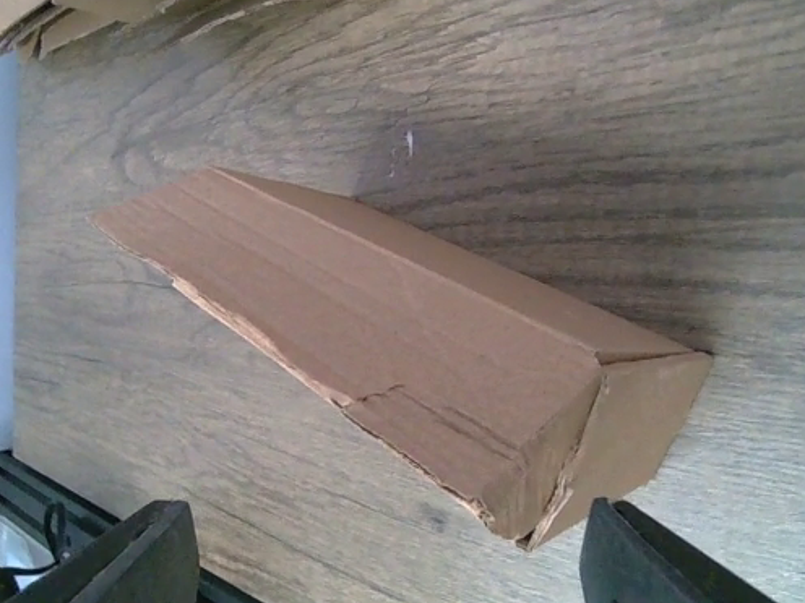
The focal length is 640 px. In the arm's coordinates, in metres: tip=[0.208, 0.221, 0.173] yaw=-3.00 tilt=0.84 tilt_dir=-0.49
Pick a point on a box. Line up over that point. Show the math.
Box: at (536, 406)
Spot straight below the gripper: (545, 478)
Offset right in the picture ≈ -0.006 m
Offset up in the picture ≈ 0.013 m
Picture right, in the arm's axes = (cos(yaw), sin(yaw)) = (cos(-3.00), sin(-3.00)) = (-0.990, -0.141)
Picture up, in the arm's axes = (-sin(yaw), cos(yaw)) = (0.141, -0.990)
Move = offset right × picture right + offset up × picture up = -0.006 × (-0.990, -0.141) + 0.013 × (0.141, -0.990) = (0.008, -0.012) m
Goal = tip + move = (0.208, 0.221) + (0.008, -0.012) = (0.216, 0.209) m
Distance to move = √(0.008² + (-0.012)²) = 0.014 m
Lined up before the move (within 0.02 m)? 0.014 < 0.02, so yes
